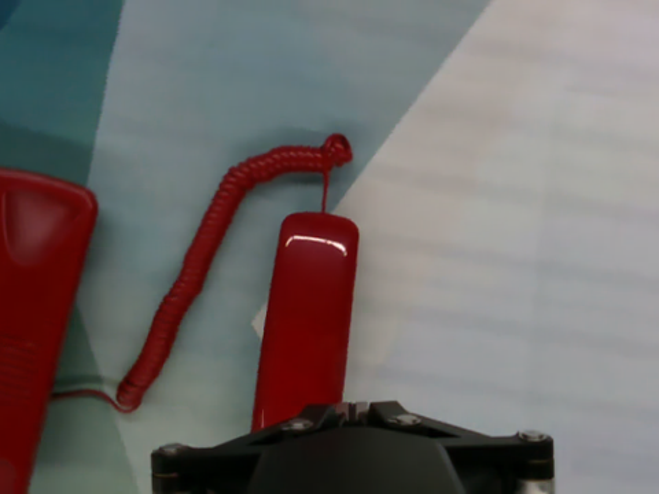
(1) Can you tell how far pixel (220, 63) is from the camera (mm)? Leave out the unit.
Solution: 357
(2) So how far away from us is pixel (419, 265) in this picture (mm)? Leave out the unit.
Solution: 366
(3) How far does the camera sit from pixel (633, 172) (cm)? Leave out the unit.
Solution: 35.9
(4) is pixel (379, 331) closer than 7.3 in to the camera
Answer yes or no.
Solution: No
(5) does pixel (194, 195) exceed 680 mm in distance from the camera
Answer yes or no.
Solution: No
